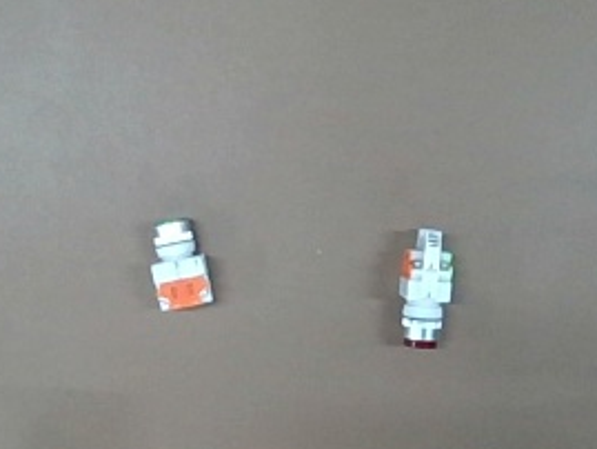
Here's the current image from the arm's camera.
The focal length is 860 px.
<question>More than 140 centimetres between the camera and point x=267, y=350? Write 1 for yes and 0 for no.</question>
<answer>0</answer>
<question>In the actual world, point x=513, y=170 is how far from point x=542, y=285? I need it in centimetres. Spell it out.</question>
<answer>Nine centimetres</answer>
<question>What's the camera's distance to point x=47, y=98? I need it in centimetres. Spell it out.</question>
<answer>Sixty-two centimetres</answer>
